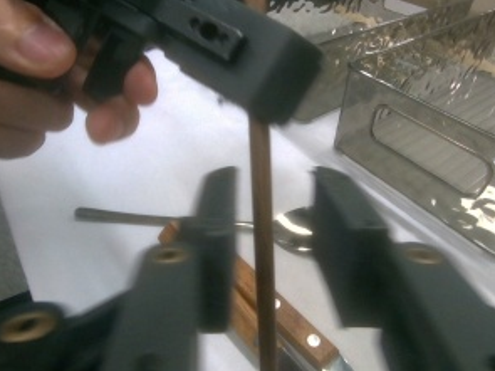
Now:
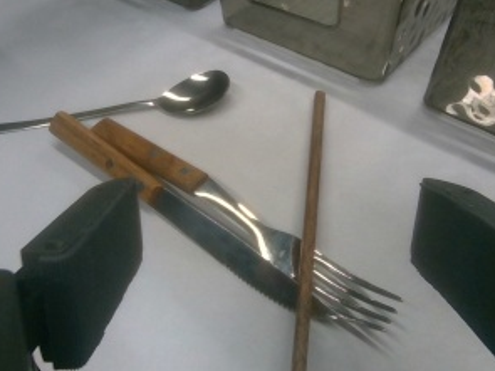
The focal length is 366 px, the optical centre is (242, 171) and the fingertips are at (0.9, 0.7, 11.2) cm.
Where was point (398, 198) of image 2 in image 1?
out of view
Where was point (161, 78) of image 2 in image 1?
[274, 197]
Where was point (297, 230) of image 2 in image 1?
out of view
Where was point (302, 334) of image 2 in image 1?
out of view
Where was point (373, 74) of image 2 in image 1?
out of view
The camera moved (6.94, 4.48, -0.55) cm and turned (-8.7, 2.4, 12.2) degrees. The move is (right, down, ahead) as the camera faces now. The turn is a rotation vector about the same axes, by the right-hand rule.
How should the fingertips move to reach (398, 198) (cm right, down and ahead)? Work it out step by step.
In image 1: out of view, so can't triangulate
Depth ≈ 18.9 cm
Right of the camera = (x - centre x) · depth / focal length = (398 - 242) · 18.9 / 366 = 8.1 cm
Down from the camera = (y - centre y) · depth / focal length = (198 - 171) · 18.9 / 366 = 1.4 cm
Offset = (right, down, depth) - fingertips = (8.1, 1.4, 18.9) - (0.9, 0.7, 11.2) = (7.2, 0.7, 7.7) cm
Is that point where the fingertips would close? no
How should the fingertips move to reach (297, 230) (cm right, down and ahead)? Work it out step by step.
In image 1: out of view, so can't triangulate
Depth ≈ 18.4 cm
Right of the camera = (x - centre x) · depth / focal length = (297 - 242) · 18.4 / 366 = 2.8 cm
Down from the camera = (y - centre y) · depth / focal length = (230 - 171) · 18.4 / 366 = 3.0 cm
Offset = (right, down, depth) - fingertips = (2.8, 3.0, 18.4) - (0.9, 0.7, 11.2) = (1.9, 2.3, 7.2) cm
Is that point where the fingertips would close? no
